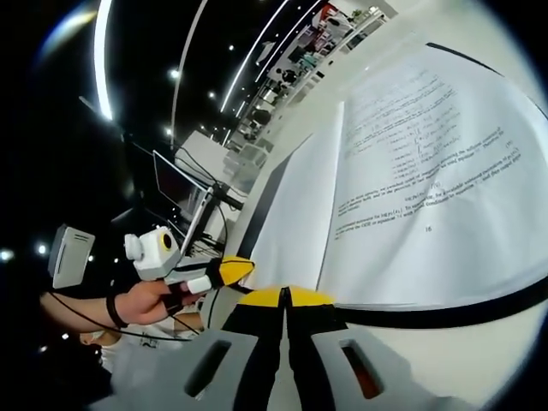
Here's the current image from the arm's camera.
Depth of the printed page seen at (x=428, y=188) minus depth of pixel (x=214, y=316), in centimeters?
-22.4
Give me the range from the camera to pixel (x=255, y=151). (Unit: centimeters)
321.6
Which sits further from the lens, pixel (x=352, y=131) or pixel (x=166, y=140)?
pixel (x=166, y=140)
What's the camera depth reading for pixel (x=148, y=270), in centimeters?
19.3
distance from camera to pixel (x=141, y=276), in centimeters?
19.4
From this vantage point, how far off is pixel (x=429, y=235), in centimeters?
6.1
